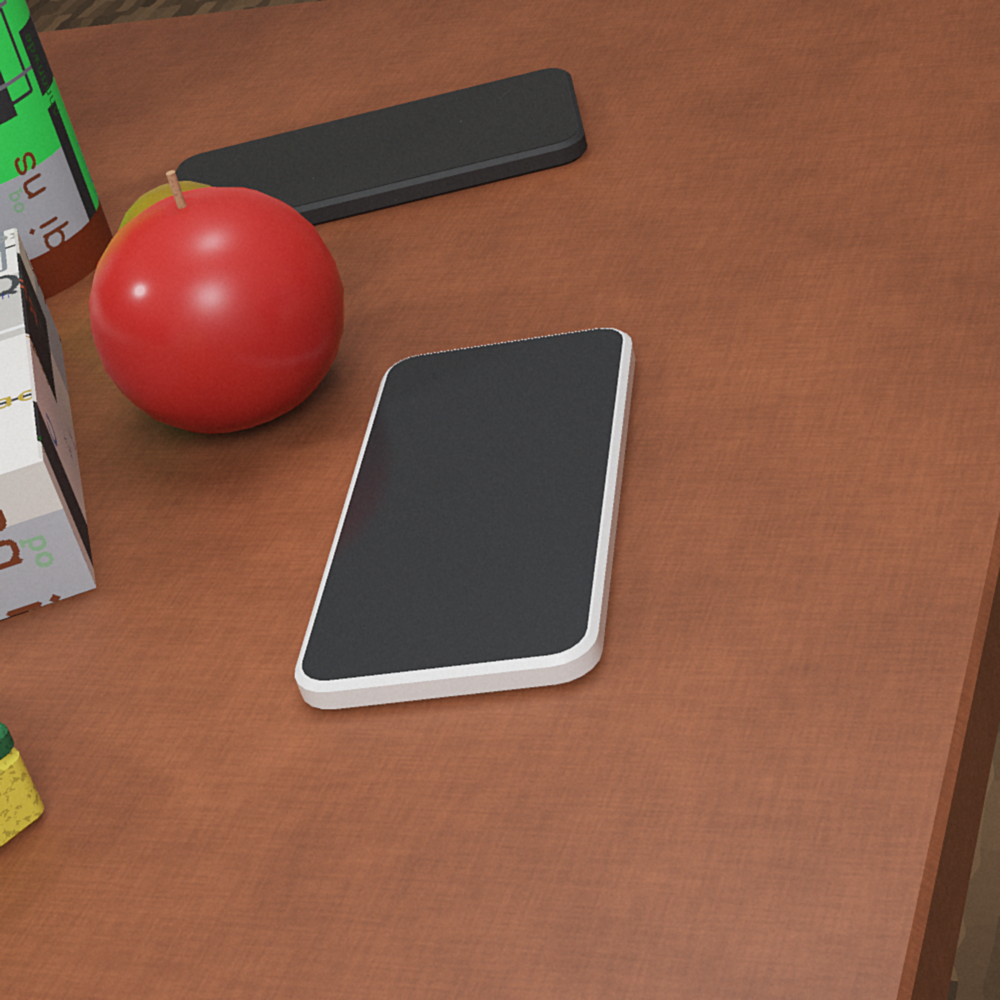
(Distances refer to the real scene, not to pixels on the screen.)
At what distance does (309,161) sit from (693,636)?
31.0cm

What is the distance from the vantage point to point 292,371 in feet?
1.852

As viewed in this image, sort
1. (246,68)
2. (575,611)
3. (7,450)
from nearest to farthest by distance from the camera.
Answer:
(575,611), (7,450), (246,68)

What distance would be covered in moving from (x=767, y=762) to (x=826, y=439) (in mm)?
117

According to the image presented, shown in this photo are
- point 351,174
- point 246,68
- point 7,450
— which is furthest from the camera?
point 246,68

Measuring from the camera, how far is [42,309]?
640 millimetres

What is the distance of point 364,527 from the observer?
52.0 cm

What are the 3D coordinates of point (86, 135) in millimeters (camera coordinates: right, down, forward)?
(-159, -140, 812)

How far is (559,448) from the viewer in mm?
529

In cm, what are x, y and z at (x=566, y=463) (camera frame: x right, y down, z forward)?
(1.6, -0.9, 52.3)

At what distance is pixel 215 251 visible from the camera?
552 mm

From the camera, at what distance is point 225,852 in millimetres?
443

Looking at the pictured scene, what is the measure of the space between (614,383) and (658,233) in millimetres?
98

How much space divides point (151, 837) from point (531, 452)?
14.1cm

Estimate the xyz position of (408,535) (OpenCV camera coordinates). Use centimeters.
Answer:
(-2.2, 0.9, 51.2)

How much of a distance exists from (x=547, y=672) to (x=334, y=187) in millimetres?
282

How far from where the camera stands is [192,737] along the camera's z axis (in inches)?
18.86

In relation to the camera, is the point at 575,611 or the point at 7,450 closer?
the point at 575,611

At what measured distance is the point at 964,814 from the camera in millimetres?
422

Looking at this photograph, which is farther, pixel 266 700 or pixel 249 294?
pixel 249 294

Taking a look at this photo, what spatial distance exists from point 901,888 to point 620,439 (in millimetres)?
170

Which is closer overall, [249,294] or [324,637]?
[324,637]

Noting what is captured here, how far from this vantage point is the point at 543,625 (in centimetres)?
46.9
